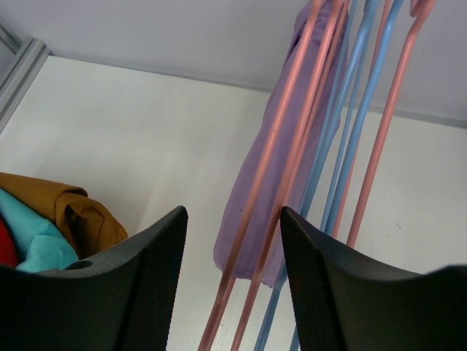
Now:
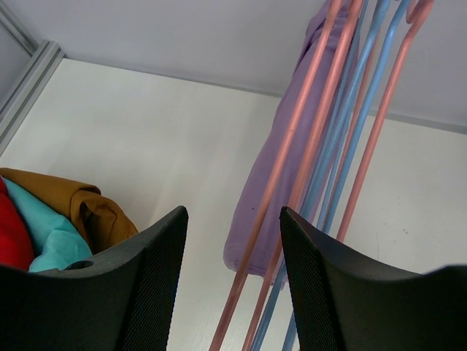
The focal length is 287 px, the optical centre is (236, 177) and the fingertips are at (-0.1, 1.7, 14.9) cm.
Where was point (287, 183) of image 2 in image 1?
[272, 184]
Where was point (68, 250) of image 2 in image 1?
[52, 256]
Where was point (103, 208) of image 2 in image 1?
[90, 210]
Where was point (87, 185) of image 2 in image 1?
[73, 187]
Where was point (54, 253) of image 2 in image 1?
[37, 259]
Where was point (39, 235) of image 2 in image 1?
[23, 240]
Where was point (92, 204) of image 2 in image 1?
[78, 207]
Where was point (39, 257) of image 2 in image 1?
[23, 263]
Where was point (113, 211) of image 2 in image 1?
[100, 214]
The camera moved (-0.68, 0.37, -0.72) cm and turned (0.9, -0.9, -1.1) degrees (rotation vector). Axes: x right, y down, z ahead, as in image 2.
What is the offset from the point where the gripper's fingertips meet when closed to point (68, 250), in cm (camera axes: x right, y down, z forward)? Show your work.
In image 1: (52, 256)
Lens distortion: small
Corrected for the turn = (52, 256) rotated by (-0.9, 0.9, 1.1) degrees = (56, 257)
Shift in x = 56 − 68 = -12 px
Pixels from centre = 56 − 236 = -180 px
Depth = (focal length × move right − pixels from centre × move ahead) / shift = (287 × (-0.68) − (-180) × (-0.72)) / (-12) = (-195.16 − 129.6) / (-12) = -324.76 / (-12) = 27.1 cm
Right of the camera ≈ -16.2 cm
Down from the camera ≈ 7.0 cm
Offset = (right, down, depth) − fingertips = (-16.2, 7.0, 27.1) − (-0.1, 1.7, 14.9) = (-16.1, 5.3, 12.2) cm
Between the fingers? no
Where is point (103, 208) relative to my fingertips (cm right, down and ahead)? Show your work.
In image 1: (90, 210)
Lens distortion: small
Corrected for the turn = (90, 210) rotated by (-0.9, 0.9, 1.1) degrees = (95, 212)
Shift in x = 95 − 103 = -8 px, too small to triangulate
Depth by eye ≈ 33.6 cm
Right of the camera = (x − centre x) × depth / focal length = (103 − 236) × 33.6 / 287 = -15.6 cm
Down from the camera = (y − centre y) × depth / focal length = (208 − 177) × 33.6 / 287 = 3.6 cm
Offset = (right, down, depth) − fingertips = (-15.6, 3.6, 33.6) − (-0.1, 1.7, 14.9) = (-15.5, 1.9, 18.7) cm
Between the fingers? no
